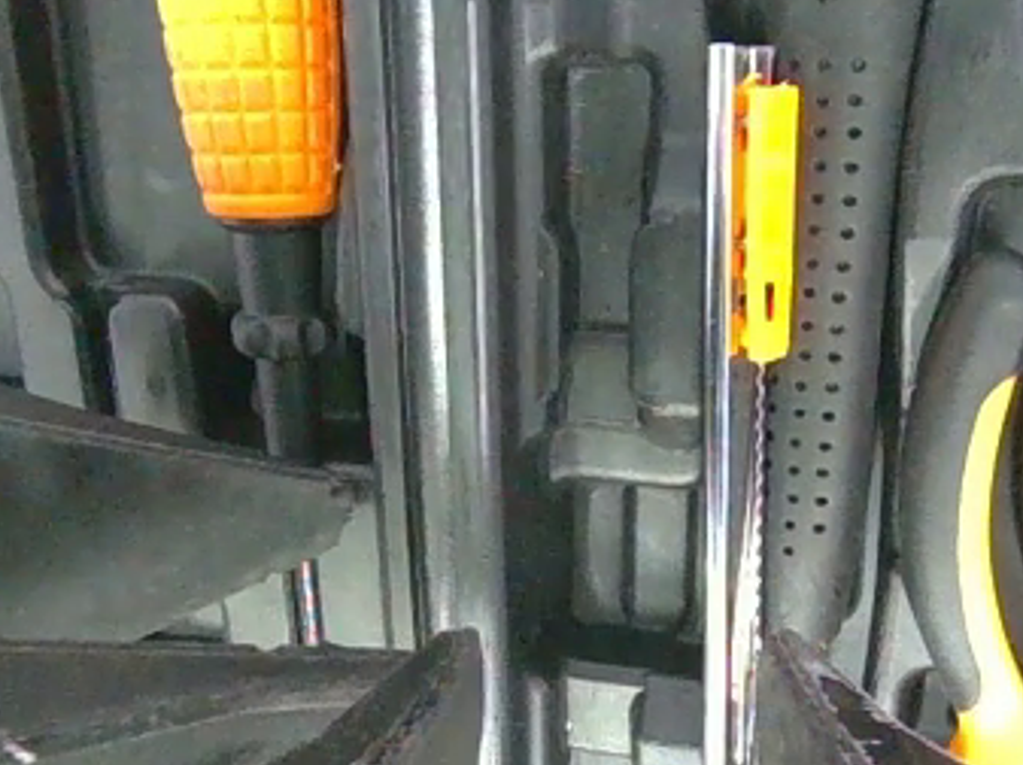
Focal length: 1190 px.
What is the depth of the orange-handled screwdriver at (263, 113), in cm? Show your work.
Actual span ≈ 2.3 cm
Opposite edges: (183, 120), (340, 107)
Apparent span = √((340 − 183)² + (120 − 107)²) = 158 px
Distance = focal length × actual span ÷ apparent span = 1190 × 2.3 ÷ 158 = 17.3 cm
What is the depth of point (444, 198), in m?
0.17
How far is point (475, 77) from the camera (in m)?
0.16
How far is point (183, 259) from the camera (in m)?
0.20
